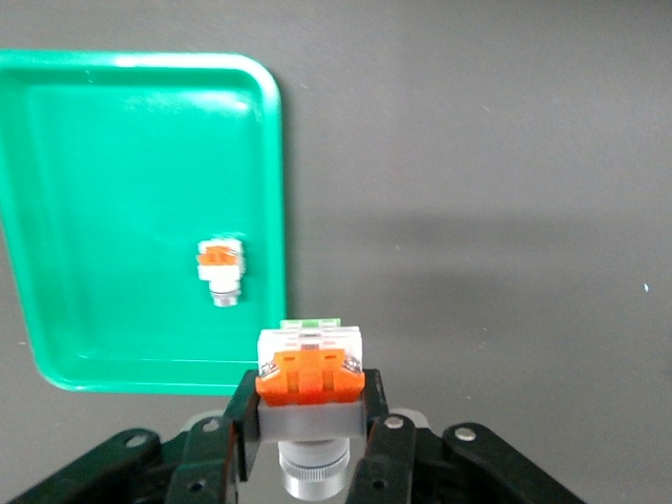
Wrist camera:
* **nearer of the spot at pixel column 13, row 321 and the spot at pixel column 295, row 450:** The spot at pixel column 295, row 450
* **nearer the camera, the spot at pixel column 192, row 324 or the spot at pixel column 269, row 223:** The spot at pixel column 269, row 223
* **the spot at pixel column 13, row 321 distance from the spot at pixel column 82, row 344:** 0.08 m
